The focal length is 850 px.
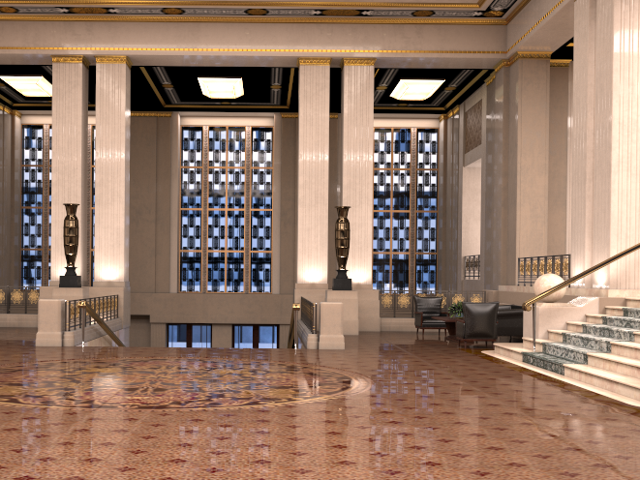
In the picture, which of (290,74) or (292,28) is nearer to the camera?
(292,28)

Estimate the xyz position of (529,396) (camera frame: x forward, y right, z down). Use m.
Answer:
(9.15, 2.21, 1.66)

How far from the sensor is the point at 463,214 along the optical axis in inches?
988

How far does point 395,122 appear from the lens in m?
27.7

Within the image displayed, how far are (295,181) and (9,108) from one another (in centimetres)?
912

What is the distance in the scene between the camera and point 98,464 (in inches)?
214

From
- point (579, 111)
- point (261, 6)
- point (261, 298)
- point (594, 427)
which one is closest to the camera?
point (594, 427)

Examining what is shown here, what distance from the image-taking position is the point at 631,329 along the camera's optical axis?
38.4ft

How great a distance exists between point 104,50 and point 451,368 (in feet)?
39.6

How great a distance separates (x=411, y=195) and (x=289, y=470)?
74.3 ft

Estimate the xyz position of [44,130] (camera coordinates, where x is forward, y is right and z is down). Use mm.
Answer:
(26970, -8825, -3517)

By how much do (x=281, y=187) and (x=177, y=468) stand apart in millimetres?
21632

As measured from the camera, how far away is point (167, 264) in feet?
86.7

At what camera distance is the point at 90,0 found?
61.8 feet

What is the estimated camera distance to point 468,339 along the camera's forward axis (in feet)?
50.0

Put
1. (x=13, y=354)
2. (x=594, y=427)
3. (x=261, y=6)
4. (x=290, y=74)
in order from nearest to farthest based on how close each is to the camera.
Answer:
(x=594, y=427) < (x=13, y=354) < (x=261, y=6) < (x=290, y=74)

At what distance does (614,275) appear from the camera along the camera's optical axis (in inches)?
544

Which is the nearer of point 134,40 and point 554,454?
point 554,454

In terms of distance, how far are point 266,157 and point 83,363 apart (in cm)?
1634

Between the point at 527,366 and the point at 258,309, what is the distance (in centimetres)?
1473

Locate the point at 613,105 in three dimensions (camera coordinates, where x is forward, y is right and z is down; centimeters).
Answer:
(1394, 460, -211)

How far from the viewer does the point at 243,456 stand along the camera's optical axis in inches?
228

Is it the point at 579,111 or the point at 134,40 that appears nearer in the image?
the point at 579,111
